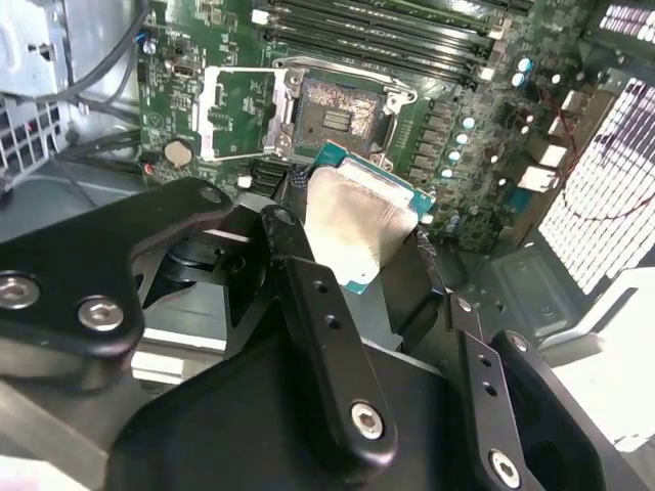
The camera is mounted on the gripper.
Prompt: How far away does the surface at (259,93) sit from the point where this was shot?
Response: 29 cm

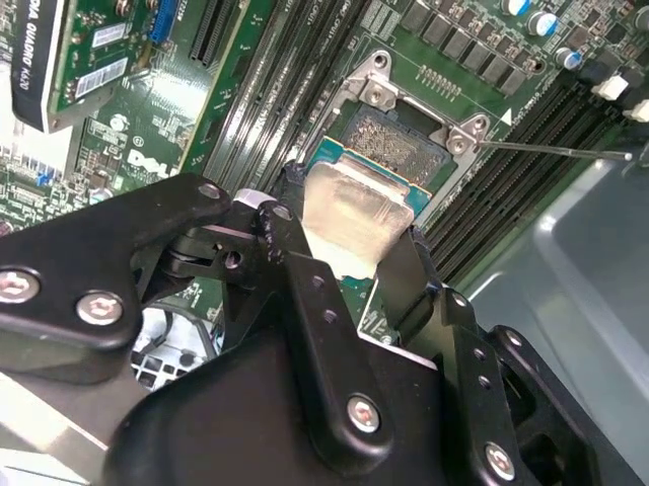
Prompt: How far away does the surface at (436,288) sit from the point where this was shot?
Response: 13 cm

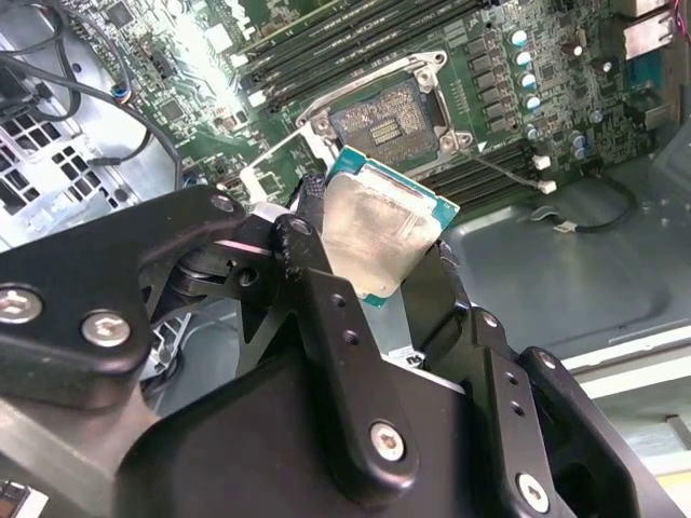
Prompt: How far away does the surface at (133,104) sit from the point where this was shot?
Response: 28 cm

